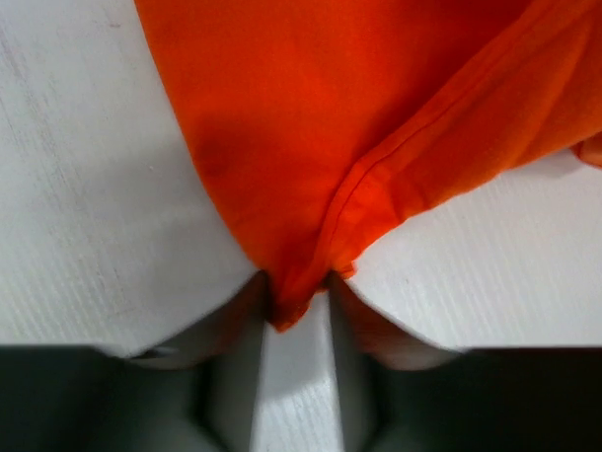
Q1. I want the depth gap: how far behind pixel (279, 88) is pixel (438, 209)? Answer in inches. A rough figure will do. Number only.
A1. 1

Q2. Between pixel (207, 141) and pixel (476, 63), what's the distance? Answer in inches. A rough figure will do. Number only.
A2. 4

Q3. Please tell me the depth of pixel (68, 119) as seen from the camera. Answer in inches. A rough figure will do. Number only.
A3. 6

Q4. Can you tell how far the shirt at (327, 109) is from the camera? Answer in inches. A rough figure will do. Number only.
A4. 6

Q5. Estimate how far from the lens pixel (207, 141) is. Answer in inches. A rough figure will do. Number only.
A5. 6

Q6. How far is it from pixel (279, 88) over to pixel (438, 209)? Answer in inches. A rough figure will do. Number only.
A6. 3

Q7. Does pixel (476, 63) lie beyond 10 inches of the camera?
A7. no

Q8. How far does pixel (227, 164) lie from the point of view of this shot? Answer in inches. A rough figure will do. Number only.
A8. 6

